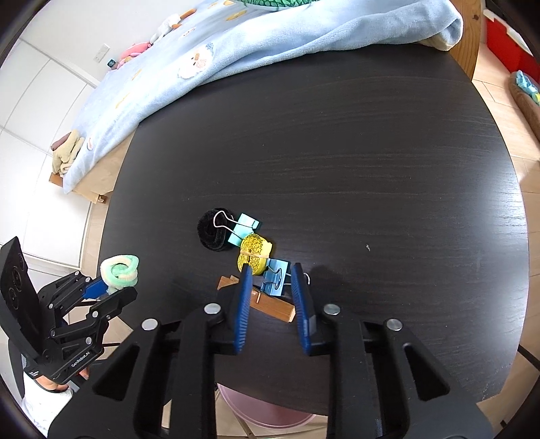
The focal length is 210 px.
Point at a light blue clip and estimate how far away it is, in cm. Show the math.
Position in the image: (246, 224)
Edge pixels: (236, 245), (251, 217)
Span in the image = √((251 - 236)² + (245 - 217)²) = 32 px
Physical span ≈ 2.5 cm
Distance from the camera = focal length · physical span / span in the image = 210 · 2.5 / 32 = 16.4 cm
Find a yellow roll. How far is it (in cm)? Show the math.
Position in the image: (255, 249)
Edge pixels: (240, 250), (268, 258)
Span in the image = √((268 - 240)² + (258 - 250)²) = 29 px
Physical span ≈ 2.1 cm
Distance from the camera = focal length · physical span / span in the image = 210 · 2.1 / 29 = 15.2 cm
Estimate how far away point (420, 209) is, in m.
0.12
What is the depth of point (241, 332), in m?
0.07
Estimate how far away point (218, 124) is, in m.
0.23
